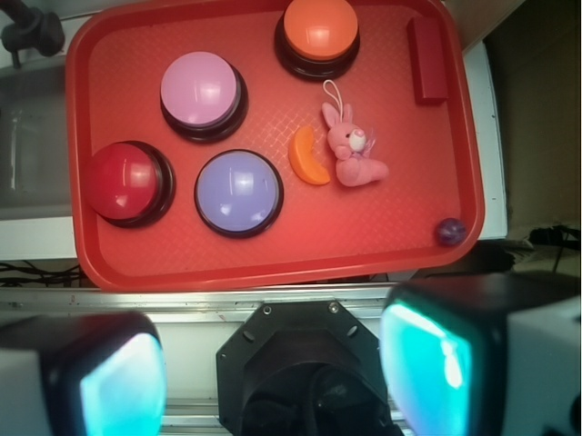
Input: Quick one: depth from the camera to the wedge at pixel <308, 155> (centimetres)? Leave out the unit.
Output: 29.0
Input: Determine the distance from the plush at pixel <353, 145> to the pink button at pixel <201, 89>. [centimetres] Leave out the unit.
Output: 14.9
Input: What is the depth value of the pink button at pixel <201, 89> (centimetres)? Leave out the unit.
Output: 27.3
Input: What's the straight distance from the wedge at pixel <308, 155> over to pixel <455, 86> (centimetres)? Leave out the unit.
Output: 17.1
